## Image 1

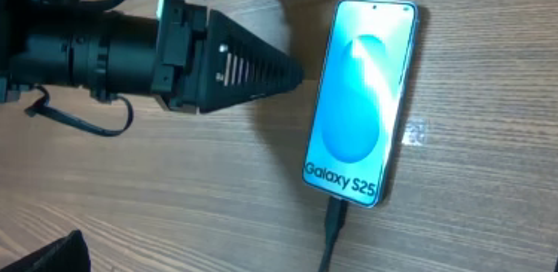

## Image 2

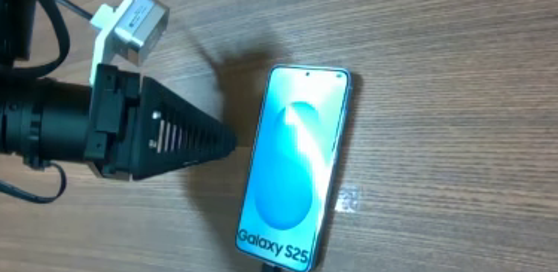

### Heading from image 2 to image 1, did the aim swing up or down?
Down

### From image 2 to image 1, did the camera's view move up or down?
Down

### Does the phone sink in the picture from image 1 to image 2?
Yes

